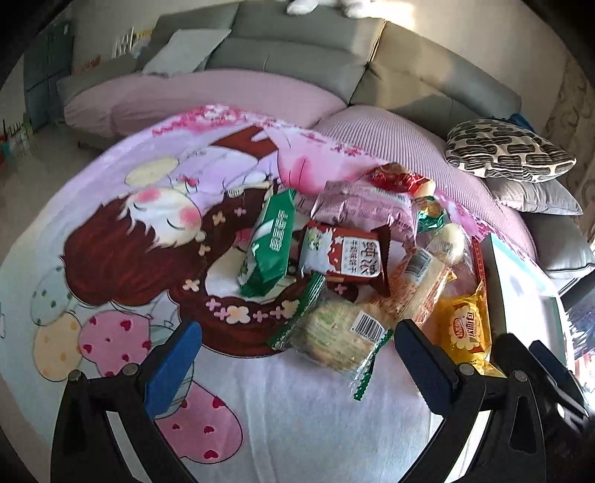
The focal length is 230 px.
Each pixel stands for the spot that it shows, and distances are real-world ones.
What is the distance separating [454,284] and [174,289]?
28.6cm

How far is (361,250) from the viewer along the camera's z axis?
0.588 feet

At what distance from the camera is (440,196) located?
34.4 cm

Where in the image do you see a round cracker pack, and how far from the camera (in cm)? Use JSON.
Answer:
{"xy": [335, 334], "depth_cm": 14.5}

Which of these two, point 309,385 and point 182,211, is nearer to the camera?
point 309,385

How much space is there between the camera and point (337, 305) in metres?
0.157

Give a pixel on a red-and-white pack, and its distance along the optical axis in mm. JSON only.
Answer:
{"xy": [342, 256], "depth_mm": 178}

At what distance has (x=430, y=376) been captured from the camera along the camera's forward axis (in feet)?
0.226

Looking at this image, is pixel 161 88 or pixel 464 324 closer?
pixel 464 324

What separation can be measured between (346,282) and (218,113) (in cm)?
38.6

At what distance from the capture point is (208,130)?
11.66 inches

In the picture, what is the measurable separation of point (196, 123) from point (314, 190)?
23.9 centimetres

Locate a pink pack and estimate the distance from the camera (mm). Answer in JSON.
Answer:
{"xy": [364, 208], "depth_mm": 194}

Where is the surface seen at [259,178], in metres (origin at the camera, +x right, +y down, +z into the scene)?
(-0.042, -0.088, 0.247)

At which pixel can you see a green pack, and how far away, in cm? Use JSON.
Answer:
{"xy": [270, 245], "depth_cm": 15.6}

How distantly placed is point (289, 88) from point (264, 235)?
28.80 inches

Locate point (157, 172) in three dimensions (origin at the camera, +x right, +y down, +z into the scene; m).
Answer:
(-0.160, -0.095, 0.214)

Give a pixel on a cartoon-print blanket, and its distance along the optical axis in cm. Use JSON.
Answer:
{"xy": [112, 238], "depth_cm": 16.0}

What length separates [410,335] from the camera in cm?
9.0

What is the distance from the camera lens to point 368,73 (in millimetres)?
705

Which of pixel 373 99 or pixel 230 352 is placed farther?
pixel 373 99

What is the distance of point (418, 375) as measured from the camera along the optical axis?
78mm
